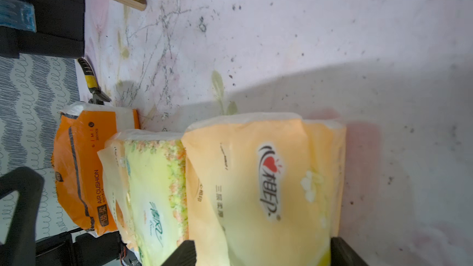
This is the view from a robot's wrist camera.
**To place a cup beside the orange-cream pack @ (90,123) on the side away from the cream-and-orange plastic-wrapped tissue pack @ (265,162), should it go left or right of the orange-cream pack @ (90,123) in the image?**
left

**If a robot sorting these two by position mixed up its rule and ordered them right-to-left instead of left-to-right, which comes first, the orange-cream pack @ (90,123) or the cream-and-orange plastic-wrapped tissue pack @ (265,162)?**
the cream-and-orange plastic-wrapped tissue pack

